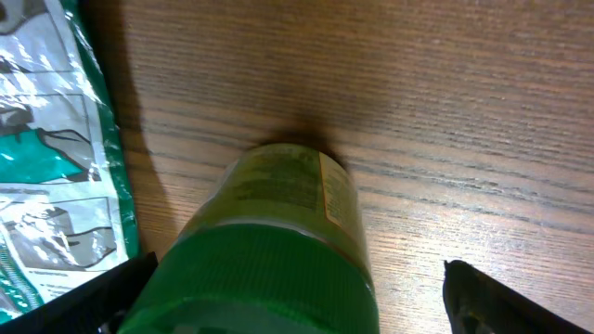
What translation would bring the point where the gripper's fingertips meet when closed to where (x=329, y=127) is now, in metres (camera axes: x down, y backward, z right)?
(-0.051, -0.031, 0.015)

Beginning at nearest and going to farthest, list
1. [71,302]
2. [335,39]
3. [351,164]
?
1. [71,302]
2. [335,39]
3. [351,164]

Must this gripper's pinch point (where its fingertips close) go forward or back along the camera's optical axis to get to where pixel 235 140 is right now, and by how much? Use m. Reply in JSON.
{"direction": "forward", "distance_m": 0.038}

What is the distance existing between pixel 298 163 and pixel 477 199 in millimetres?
85

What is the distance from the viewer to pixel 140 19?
115mm

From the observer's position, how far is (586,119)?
11.4cm

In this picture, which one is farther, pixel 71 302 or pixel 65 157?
pixel 65 157

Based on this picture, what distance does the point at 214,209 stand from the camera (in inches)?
3.27

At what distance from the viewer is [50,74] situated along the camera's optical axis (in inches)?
4.51

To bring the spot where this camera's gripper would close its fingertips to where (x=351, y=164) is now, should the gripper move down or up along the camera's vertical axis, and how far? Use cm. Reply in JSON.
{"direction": "up", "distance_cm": 3.5}

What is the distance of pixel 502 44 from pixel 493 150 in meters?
0.041

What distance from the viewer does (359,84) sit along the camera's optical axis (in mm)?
117

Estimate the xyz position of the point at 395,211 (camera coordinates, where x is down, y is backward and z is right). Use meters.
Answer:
(0.021, -0.139, 0.047)

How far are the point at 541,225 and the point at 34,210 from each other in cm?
23.1

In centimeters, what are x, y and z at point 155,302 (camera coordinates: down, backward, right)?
(2.8, -6.1, -2.8)

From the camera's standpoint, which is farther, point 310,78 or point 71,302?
point 310,78

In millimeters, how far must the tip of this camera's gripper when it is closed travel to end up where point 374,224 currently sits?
63

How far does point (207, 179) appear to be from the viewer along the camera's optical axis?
143mm

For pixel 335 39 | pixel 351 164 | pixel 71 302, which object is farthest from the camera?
pixel 351 164

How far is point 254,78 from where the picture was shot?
12.0cm

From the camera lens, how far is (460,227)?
0.140m

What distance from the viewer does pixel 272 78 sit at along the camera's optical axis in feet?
0.392

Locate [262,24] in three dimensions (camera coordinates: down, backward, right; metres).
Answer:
(-0.053, -0.112, -0.012)

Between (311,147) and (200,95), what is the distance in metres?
0.051

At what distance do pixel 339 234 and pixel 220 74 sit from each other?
0.262ft

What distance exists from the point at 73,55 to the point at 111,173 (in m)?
0.050
